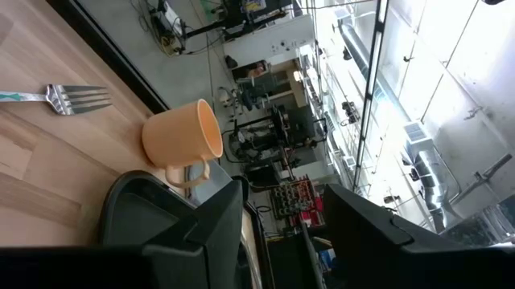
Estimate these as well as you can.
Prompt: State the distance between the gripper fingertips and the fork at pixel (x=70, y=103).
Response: I'd put it at 24.1 centimeters.

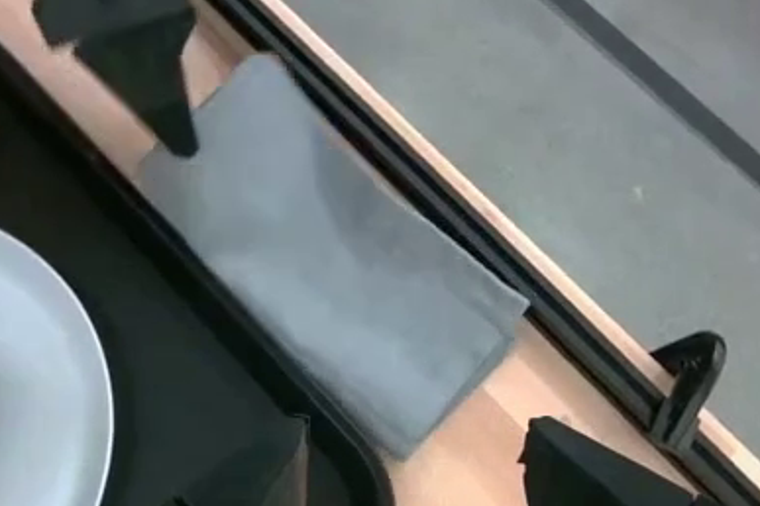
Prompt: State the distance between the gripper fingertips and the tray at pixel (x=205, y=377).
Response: I'd put it at 27.8 centimeters.

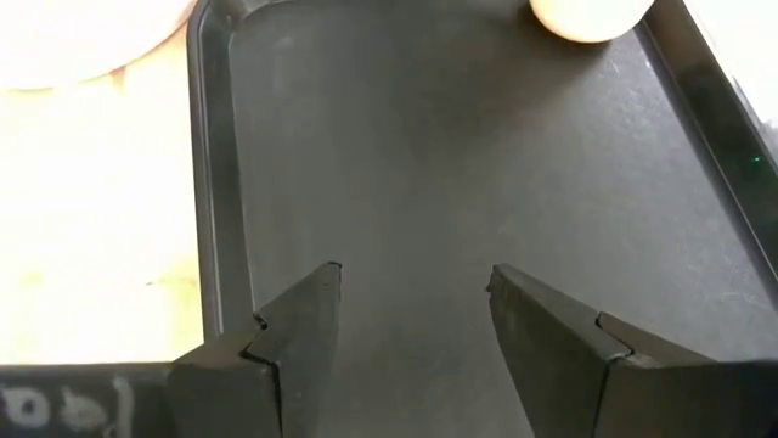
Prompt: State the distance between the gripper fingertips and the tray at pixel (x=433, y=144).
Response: I'd put it at 16.8 centimeters.

